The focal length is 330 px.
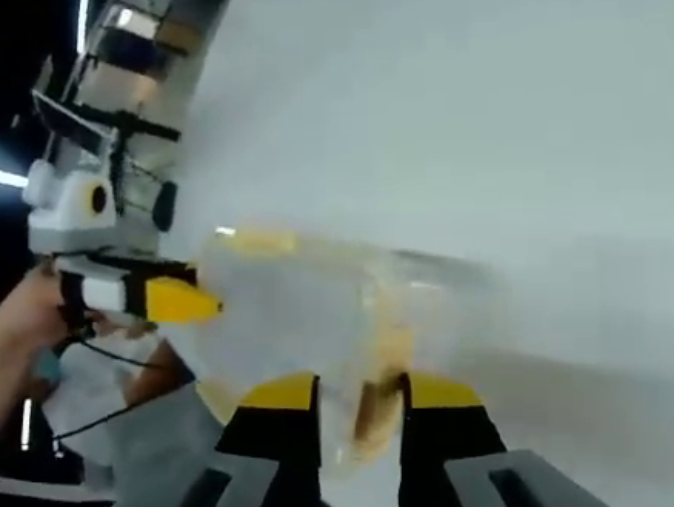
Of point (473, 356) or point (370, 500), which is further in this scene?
point (370, 500)

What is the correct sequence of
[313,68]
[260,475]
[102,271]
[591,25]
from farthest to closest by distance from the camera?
[313,68], [102,271], [591,25], [260,475]

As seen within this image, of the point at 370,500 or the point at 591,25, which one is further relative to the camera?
the point at 370,500

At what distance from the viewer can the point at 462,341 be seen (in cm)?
16.2

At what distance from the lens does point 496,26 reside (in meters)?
0.151

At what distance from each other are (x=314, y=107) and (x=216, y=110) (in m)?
0.289

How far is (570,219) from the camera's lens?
12.5 cm

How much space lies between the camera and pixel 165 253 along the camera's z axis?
1.919ft

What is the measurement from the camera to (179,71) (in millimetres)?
3822

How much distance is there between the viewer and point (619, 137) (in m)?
0.104

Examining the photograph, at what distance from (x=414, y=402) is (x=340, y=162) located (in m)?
0.193

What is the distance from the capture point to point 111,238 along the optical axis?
241 millimetres

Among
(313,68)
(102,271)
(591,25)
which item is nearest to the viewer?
(591,25)

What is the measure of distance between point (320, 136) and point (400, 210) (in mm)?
111

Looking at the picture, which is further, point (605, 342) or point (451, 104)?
point (451, 104)

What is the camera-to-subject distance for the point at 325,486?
227mm

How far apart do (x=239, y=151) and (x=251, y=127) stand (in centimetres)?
3.5

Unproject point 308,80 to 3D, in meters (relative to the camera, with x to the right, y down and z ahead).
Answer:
(-0.030, -0.169, 0.289)

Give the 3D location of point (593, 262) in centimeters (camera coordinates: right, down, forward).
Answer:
(11.6, 0.8, 11.6)

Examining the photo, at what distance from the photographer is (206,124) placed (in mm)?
498

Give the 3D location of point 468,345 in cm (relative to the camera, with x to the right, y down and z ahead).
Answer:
(6.9, 5.1, 15.9)

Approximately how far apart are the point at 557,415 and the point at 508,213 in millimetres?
108

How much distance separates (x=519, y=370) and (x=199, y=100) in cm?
68.0
